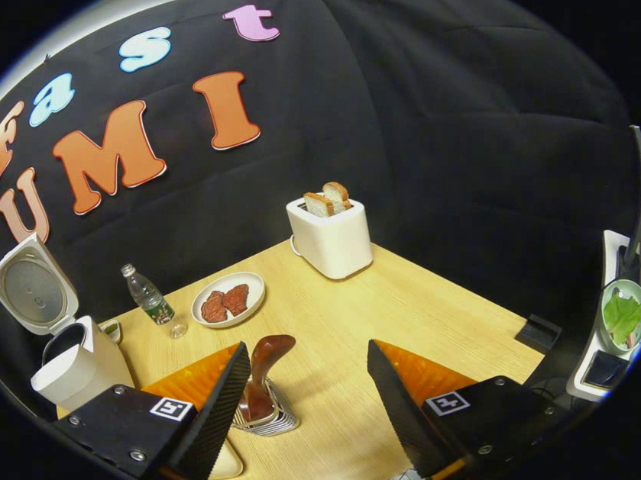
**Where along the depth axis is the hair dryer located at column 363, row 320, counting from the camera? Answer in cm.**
no hair dryer in this image

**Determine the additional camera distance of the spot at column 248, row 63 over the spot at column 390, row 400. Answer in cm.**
50.8

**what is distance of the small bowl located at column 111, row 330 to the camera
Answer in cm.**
49.3

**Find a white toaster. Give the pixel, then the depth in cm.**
column 330, row 233, 46.7 cm

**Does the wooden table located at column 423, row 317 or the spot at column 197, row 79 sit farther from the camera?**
spot at column 197, row 79

